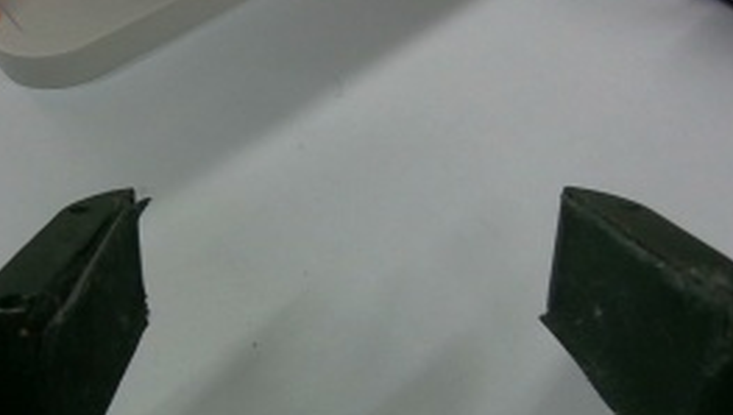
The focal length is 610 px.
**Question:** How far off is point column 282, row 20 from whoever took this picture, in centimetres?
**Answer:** Looks like 18.9 cm.

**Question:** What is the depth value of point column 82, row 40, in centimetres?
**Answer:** About 16.5 cm from the camera.

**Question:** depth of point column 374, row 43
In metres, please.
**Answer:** Roughly 0.185 m from the viewpoint.

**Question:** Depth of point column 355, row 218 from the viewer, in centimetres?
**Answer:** Somewhere near 14.7 cm.

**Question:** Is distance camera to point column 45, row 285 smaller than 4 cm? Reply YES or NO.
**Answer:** NO.

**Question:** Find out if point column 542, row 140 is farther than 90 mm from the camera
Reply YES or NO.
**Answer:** YES.

